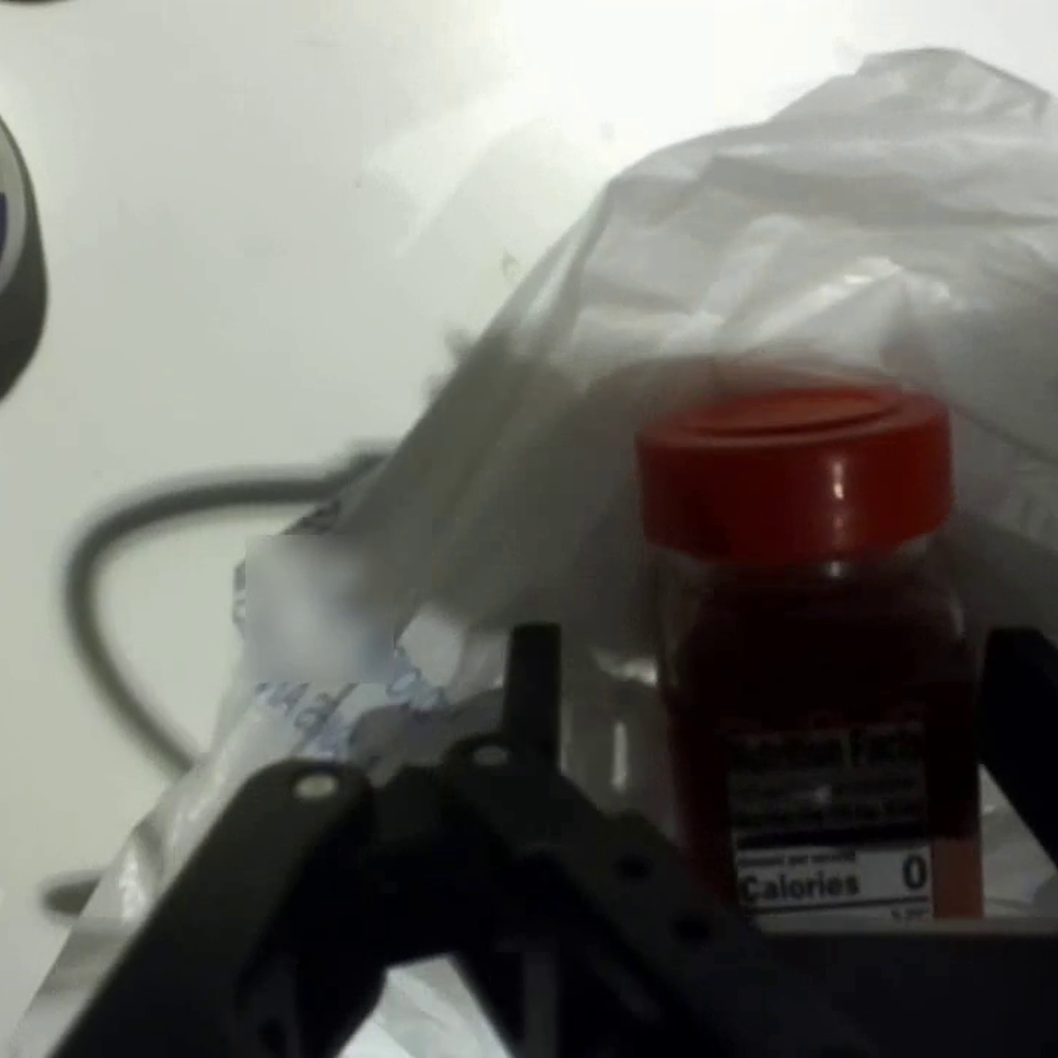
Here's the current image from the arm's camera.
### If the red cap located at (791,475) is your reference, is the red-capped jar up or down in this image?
Down.

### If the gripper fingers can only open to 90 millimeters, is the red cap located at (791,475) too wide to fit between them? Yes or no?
No.

